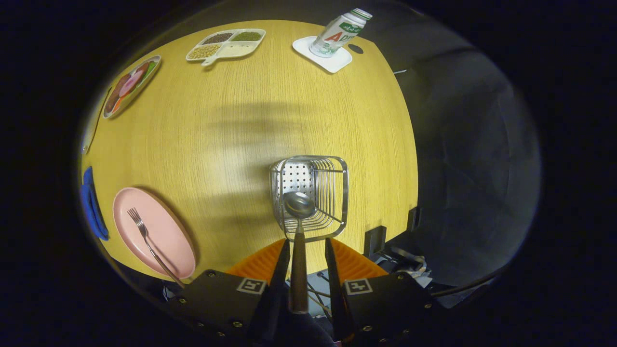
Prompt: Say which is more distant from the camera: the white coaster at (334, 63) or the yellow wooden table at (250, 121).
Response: The white coaster

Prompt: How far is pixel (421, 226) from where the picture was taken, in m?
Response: About 0.728 metres

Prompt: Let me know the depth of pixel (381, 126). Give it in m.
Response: About 0.336 metres

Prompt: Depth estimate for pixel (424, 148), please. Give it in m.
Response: About 0.587 metres

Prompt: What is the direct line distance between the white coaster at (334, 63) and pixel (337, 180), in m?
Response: About 0.312 metres

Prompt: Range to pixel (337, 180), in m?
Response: About 0.284 metres

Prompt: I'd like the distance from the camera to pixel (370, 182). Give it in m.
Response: About 0.328 metres

